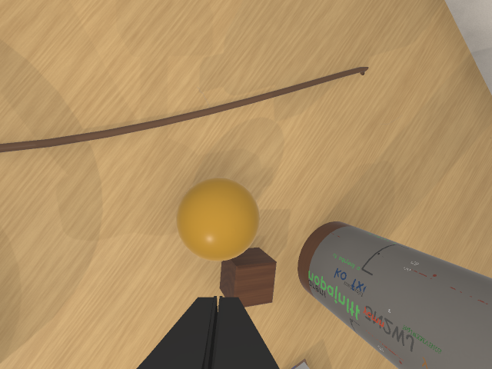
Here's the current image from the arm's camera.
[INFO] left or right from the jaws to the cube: right
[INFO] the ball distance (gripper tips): 4.3 cm
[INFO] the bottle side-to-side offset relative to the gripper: right: 9.4 cm
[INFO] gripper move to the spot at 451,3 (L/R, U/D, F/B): right: 20.1 cm; up: 15.1 cm; forward: 20.3 cm
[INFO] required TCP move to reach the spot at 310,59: right: 6.0 cm; up: 9.9 cm; forward: 13.6 cm
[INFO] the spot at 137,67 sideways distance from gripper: left: 5.1 cm
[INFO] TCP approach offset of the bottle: 2.9 cm
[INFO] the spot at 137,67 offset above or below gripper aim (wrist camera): up: 9.1 cm
